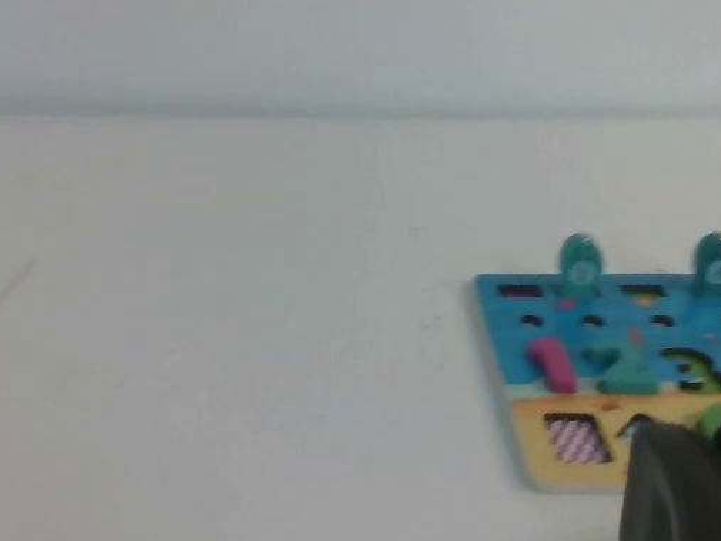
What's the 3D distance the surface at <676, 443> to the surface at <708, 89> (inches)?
It comes to 29.6 in.
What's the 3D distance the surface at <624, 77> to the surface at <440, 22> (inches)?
It comes to 6.8 in.
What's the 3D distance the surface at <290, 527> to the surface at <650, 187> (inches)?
It comes to 16.4 in.
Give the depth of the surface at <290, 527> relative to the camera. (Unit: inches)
I'd say 13.5 in.
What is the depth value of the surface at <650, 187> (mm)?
The depth is 640 mm.
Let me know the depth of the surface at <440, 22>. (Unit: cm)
I'd estimate 74.1 cm.
